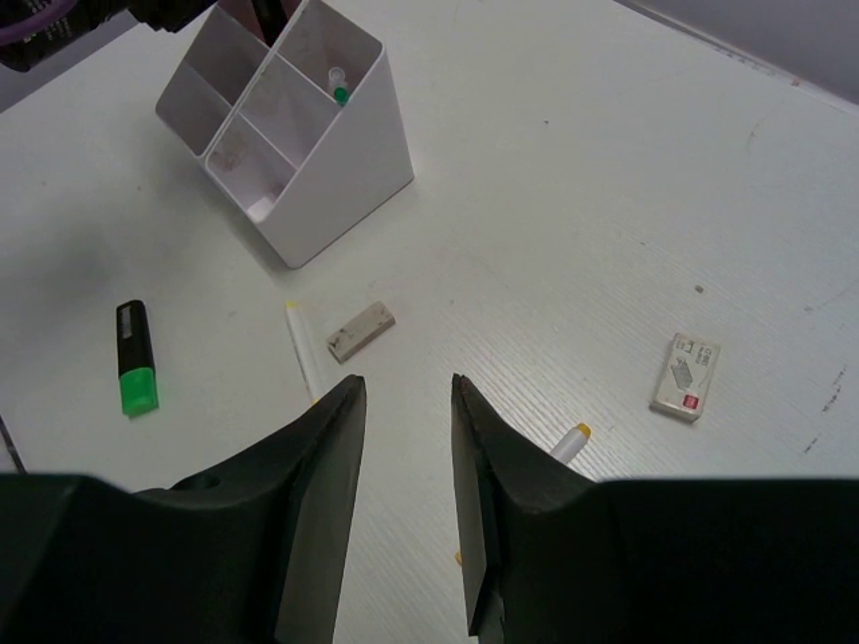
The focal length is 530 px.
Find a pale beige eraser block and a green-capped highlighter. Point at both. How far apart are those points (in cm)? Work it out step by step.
Pale beige eraser block: at (373, 321), depth ≈ 41.3 cm
Green-capped highlighter: at (138, 392), depth ≈ 41.3 cm
Offset across the image ≈ 19.5 cm
Depth offset = 41.3 - 41.3 = 0.0 cm
Distance = sqrt(offset across the image^2 + depth offset^2) = sqrt(19.5^2 + 0.0^2) = 19.5 cm
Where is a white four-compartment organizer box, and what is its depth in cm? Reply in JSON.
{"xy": [302, 193], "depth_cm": 39.8}
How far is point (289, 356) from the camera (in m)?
0.423
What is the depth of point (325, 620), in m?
0.099
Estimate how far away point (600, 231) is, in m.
0.428
